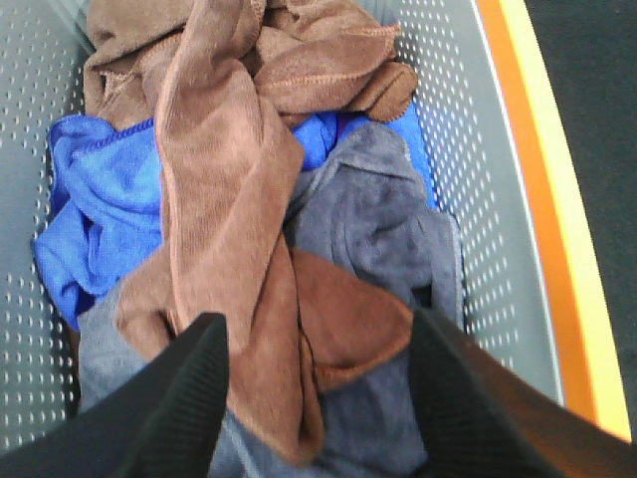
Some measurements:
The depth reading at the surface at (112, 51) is 13.3 in.
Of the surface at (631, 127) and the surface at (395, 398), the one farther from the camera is the surface at (631, 127).
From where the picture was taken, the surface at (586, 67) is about 15.9 in away.
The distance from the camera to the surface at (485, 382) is 3.3 in.
